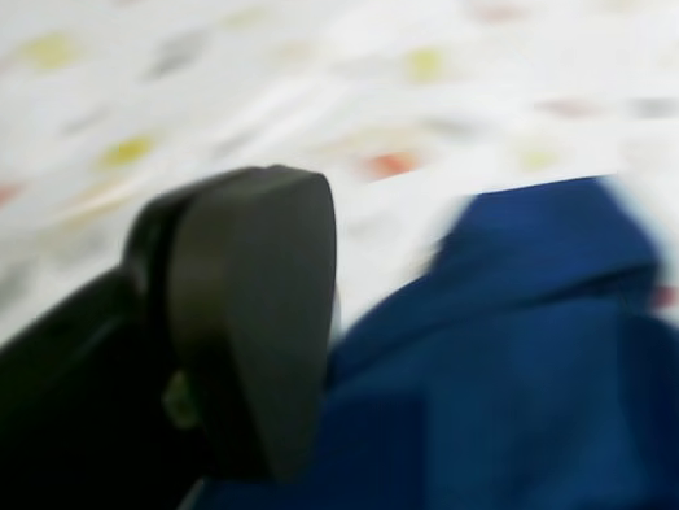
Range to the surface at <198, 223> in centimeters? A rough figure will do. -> 8 centimetres
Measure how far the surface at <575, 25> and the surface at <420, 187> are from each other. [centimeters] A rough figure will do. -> 7 centimetres
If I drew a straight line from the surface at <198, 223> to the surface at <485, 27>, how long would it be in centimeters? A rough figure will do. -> 15 centimetres
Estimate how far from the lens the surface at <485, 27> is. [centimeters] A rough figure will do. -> 20 centimetres
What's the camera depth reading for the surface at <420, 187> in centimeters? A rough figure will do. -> 19 centimetres
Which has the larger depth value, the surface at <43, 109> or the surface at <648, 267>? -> The surface at <43, 109>
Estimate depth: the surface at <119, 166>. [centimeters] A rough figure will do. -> 21 centimetres
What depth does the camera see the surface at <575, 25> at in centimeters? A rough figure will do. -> 20 centimetres
